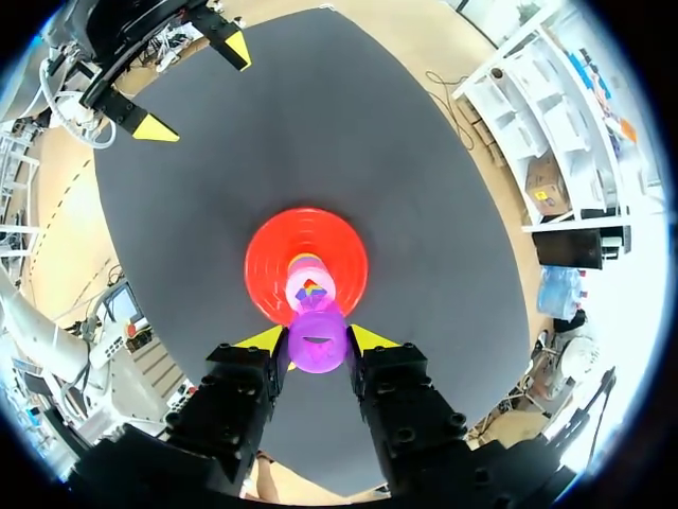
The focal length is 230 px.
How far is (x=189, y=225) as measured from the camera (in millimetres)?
297

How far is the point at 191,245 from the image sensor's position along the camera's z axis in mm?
298

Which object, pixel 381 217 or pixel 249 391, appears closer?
pixel 249 391

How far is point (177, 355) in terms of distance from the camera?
294 mm

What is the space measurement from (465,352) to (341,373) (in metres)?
0.259

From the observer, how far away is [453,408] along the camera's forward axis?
357 millimetres

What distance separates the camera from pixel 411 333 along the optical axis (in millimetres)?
337

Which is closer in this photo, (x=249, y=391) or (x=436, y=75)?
(x=249, y=391)

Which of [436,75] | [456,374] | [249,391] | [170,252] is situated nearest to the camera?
[249,391]

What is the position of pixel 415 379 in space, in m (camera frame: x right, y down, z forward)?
(0.035, 0.051, 0.071)

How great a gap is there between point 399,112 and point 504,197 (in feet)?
4.569

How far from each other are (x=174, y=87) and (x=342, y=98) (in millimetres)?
341

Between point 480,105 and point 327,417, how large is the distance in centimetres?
172.6

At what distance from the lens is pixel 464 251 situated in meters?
0.346

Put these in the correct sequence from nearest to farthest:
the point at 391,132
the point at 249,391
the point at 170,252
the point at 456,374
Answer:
the point at 249,391 < the point at 170,252 < the point at 391,132 < the point at 456,374

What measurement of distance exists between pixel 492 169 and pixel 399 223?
1400 mm

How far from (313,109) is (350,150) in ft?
0.308

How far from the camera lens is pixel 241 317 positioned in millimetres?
307

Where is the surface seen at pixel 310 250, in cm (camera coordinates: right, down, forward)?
(-1.9, 0.4, 29.3)

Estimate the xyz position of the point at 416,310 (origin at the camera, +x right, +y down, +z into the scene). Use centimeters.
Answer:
(15.0, 10.3, 33.7)

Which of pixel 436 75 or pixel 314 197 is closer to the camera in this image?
pixel 314 197

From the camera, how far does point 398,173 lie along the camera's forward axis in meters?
0.331

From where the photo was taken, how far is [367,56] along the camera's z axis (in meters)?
0.321
